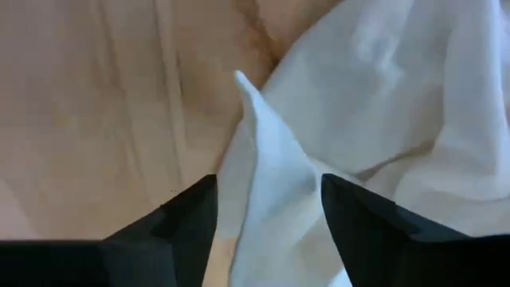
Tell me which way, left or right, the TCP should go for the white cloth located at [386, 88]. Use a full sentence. The side of the gripper that the white cloth located at [386, 88] is on is the right.
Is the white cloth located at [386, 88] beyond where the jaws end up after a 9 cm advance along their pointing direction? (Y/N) N.
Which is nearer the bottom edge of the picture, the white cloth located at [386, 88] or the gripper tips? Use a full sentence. The gripper tips are nearer the bottom of the picture than the white cloth located at [386, 88].
